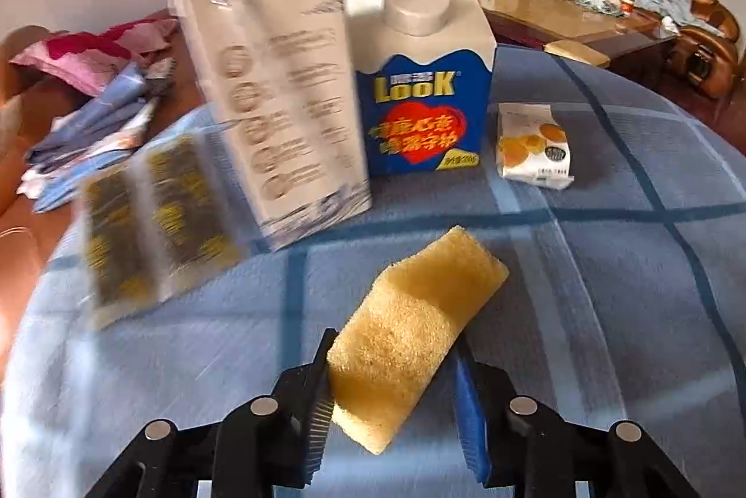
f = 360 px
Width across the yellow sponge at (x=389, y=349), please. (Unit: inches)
1.1
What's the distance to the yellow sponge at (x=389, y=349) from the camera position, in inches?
3.9
